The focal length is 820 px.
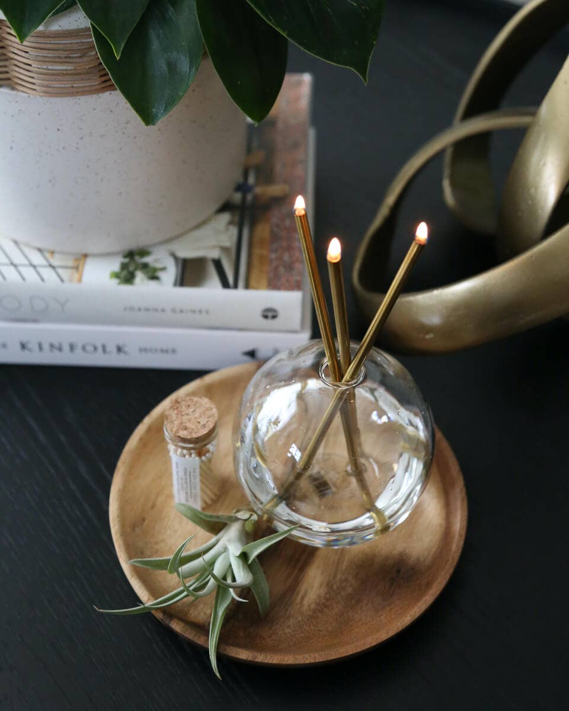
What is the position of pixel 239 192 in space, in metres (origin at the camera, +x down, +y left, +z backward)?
(-0.12, 0.03, -0.60)

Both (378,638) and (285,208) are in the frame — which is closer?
(378,638)

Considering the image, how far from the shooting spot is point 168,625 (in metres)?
0.42

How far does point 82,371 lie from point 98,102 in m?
0.20

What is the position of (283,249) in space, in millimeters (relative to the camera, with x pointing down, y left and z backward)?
(-74, 1, -570)

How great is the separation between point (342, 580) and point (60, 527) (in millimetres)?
167

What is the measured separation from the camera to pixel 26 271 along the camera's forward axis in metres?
0.54

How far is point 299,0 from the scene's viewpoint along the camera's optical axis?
1.27 feet

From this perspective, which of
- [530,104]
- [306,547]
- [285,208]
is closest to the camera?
[306,547]

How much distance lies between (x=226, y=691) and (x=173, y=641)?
4cm

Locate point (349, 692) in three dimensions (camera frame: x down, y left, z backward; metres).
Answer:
(0.17, -0.03, -0.42)

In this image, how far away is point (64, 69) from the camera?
0.42m

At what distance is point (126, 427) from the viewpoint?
53 centimetres

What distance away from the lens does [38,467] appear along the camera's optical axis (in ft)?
1.68

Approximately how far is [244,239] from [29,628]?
285mm

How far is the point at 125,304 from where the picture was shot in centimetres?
54

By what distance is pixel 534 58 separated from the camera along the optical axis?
813 mm

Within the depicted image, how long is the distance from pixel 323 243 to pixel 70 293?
0.68 feet

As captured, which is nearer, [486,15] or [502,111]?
[502,111]

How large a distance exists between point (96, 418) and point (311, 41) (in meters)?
0.28

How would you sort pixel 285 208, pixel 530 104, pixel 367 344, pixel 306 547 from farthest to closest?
1. pixel 530 104
2. pixel 285 208
3. pixel 306 547
4. pixel 367 344

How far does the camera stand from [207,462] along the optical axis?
0.47 metres

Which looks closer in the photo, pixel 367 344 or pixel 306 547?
pixel 367 344
